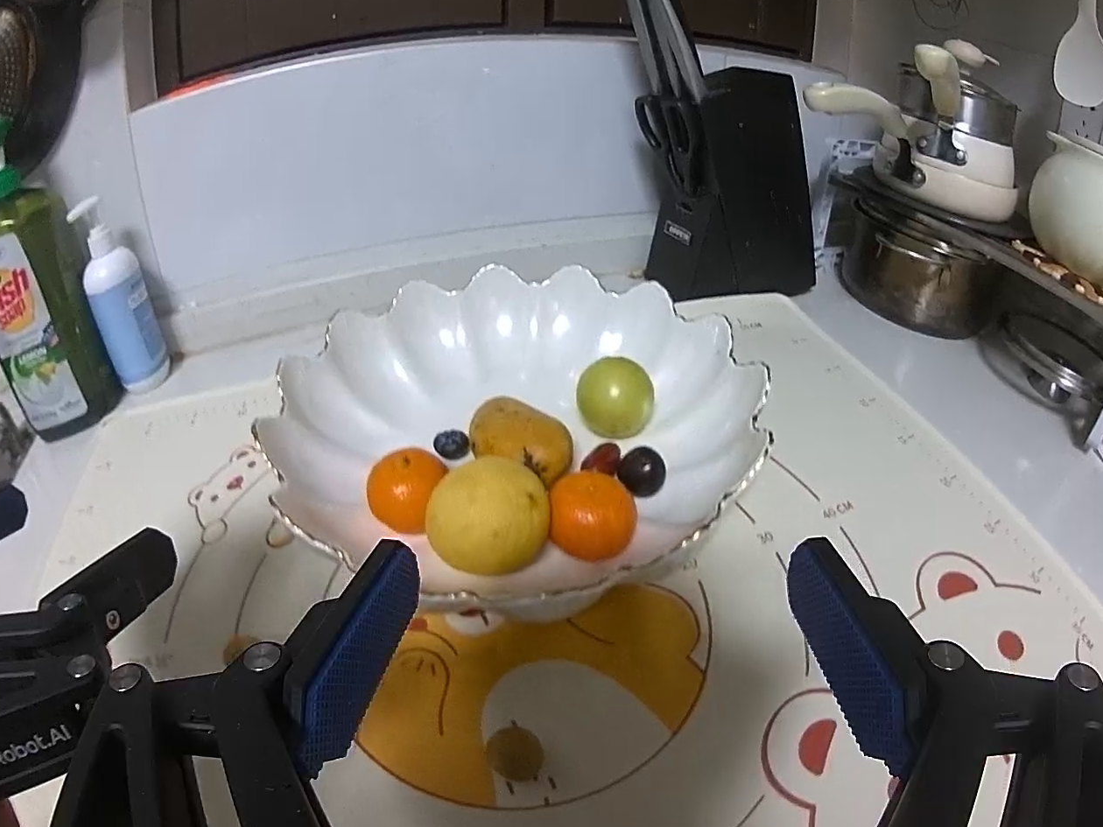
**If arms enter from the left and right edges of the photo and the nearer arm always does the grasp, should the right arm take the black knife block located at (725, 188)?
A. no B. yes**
B

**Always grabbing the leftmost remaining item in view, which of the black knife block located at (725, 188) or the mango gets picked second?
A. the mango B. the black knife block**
B

